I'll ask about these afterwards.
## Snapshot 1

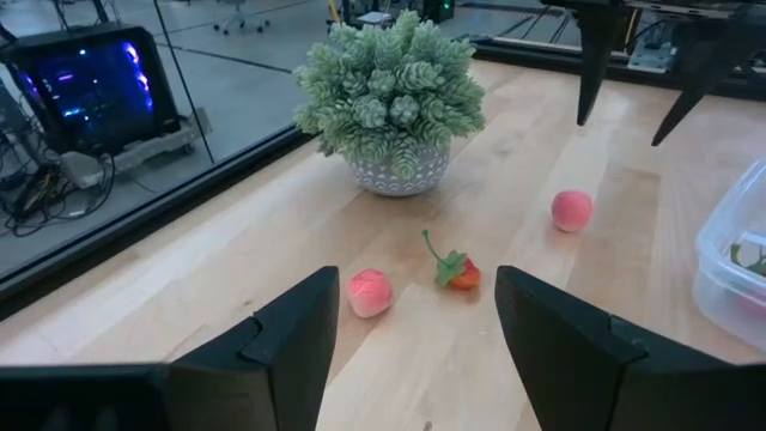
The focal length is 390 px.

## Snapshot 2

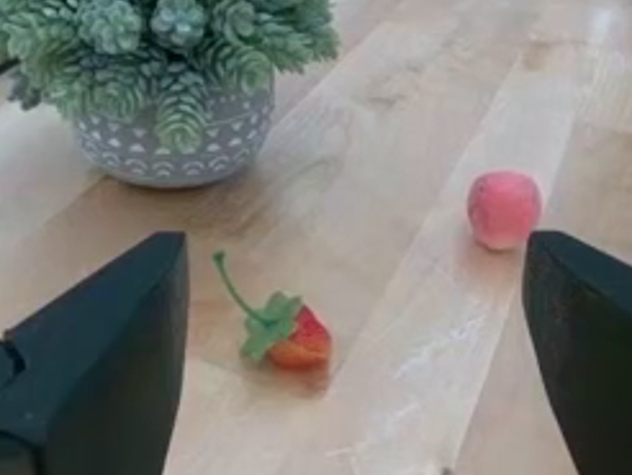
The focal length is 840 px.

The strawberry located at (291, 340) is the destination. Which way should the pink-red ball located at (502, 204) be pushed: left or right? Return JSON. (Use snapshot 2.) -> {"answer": "left"}
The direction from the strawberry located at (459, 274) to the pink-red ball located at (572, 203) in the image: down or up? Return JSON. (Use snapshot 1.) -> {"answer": "up"}
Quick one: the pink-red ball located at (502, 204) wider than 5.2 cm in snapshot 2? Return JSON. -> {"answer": false}
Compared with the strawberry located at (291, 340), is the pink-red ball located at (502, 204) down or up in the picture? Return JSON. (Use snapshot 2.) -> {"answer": "up"}
